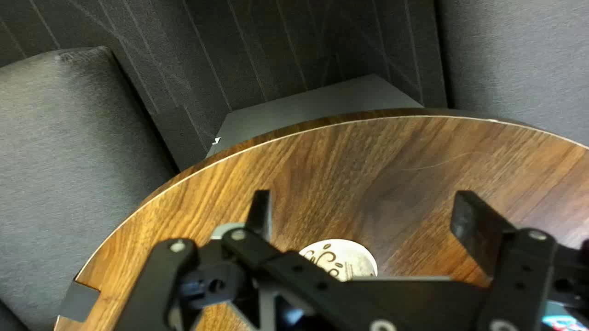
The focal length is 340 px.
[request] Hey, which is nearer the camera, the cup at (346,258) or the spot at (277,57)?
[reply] The closer one is the cup at (346,258).
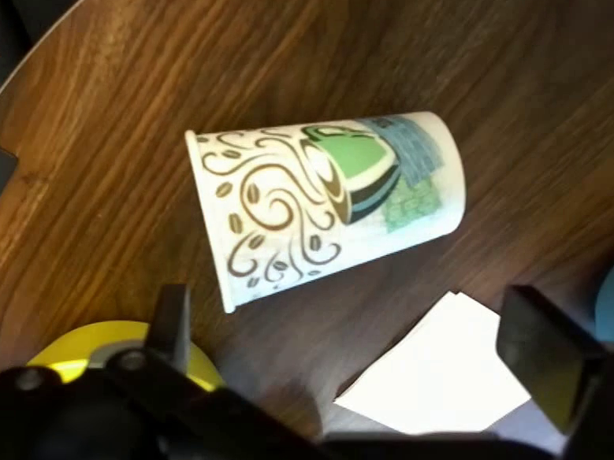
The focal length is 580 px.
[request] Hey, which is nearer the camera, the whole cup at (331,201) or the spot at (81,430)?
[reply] The closer one is the spot at (81,430).
